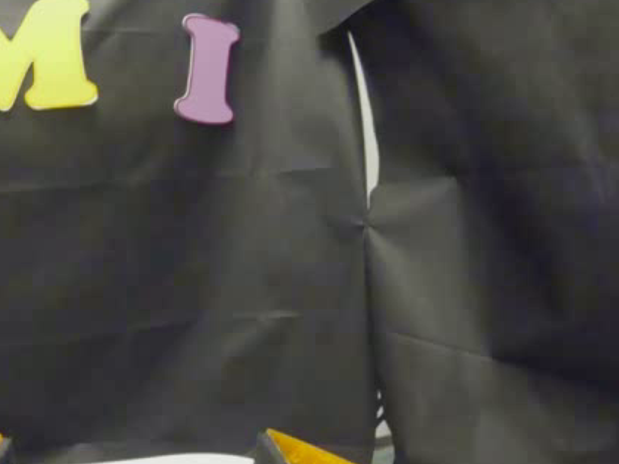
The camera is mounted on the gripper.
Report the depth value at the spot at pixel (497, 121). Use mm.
About 774 millimetres
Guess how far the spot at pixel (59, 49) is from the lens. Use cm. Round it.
About 91 centimetres
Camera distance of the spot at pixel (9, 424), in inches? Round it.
About 37 inches
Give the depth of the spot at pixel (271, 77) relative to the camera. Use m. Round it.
About 1.15 metres
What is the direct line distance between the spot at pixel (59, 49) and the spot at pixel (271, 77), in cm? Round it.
About 52 centimetres
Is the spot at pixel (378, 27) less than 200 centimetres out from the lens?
Yes
